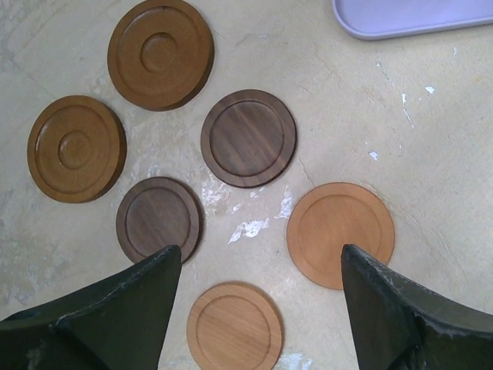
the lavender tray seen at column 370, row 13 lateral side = Right
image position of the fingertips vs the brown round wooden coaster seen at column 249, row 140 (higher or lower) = Lower
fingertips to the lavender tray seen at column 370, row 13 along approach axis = 22.9 centimeters
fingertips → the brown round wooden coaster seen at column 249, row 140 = 17.2 centimeters
